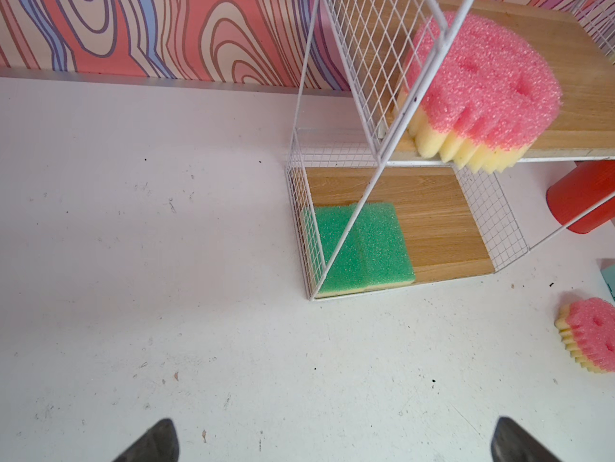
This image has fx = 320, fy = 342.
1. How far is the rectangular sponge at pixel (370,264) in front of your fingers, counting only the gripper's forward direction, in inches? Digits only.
12
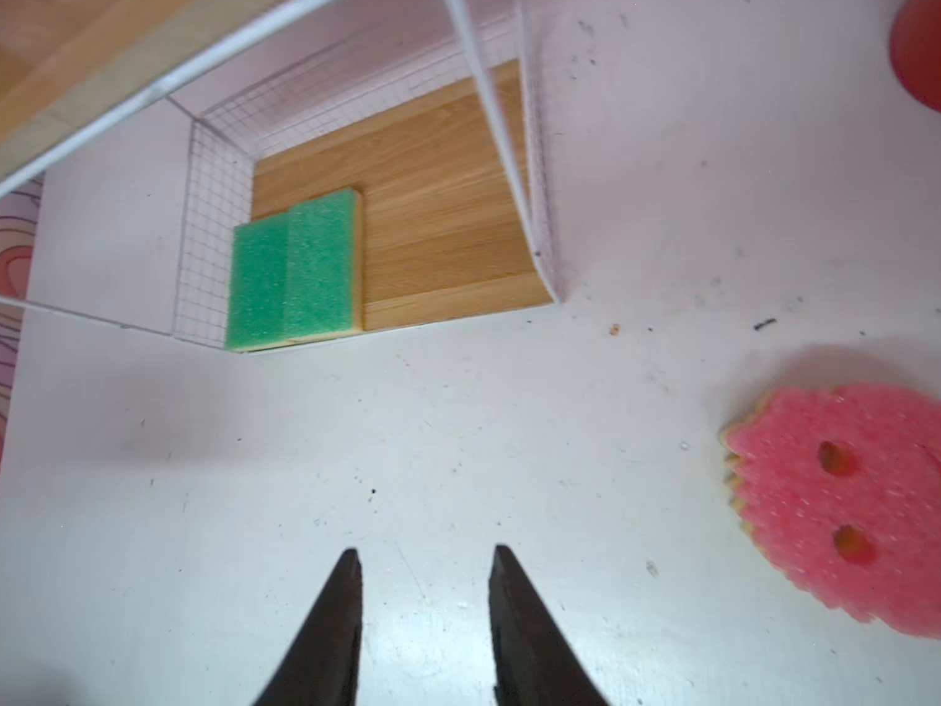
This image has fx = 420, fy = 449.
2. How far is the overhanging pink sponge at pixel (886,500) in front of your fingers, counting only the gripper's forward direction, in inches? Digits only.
3
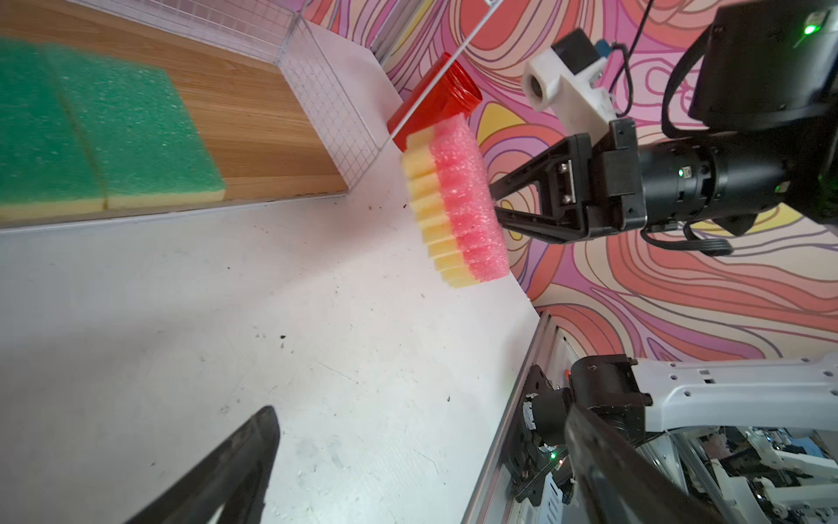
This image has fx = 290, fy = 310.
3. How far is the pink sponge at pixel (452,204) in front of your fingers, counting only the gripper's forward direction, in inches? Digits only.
4
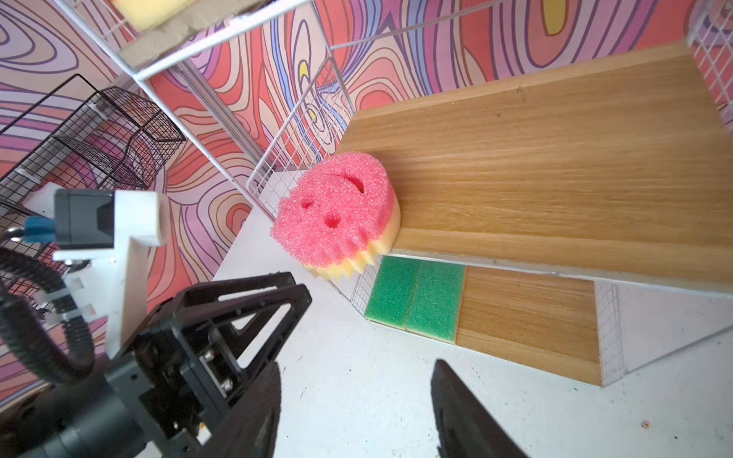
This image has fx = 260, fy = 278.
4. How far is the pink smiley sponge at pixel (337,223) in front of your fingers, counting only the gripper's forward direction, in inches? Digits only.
5
